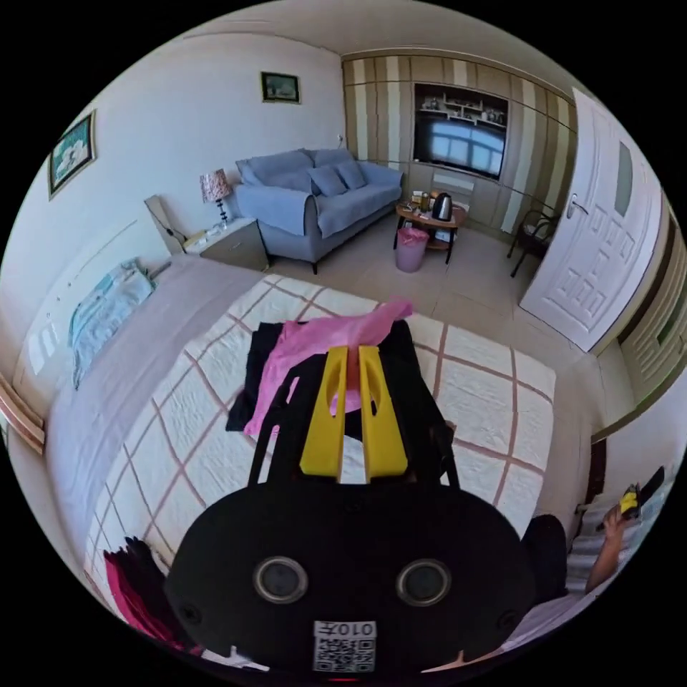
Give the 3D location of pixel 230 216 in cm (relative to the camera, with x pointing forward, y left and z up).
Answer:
(130.6, 97.8, 113.4)

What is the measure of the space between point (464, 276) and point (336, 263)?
3.666 ft

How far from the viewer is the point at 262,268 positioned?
159.3cm

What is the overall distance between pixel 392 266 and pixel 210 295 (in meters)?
1.397

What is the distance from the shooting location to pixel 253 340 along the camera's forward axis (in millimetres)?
423

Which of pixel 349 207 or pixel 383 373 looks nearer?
pixel 383 373

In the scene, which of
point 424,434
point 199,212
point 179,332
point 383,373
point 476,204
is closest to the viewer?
point 424,434

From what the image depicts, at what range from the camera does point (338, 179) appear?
1.673m

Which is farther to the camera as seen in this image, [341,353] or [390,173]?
[390,173]

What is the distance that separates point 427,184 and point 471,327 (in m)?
2.166

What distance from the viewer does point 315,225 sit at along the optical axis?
122.8 cm

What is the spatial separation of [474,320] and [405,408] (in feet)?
4.709

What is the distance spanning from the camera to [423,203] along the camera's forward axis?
1363mm

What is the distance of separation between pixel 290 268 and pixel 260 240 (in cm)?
35.5

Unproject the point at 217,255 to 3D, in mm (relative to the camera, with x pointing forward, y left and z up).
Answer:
(1151, 905, 673)

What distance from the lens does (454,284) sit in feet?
4.684

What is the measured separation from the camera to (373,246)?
5.846 feet

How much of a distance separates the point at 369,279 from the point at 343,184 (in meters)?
1.382

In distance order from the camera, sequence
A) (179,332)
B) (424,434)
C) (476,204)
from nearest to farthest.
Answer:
(424,434)
(179,332)
(476,204)

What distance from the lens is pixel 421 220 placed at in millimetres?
1307

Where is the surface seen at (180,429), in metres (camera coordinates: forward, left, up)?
(0.346, 0.379, -0.181)

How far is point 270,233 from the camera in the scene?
4.455 ft

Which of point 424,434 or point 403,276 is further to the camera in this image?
point 403,276
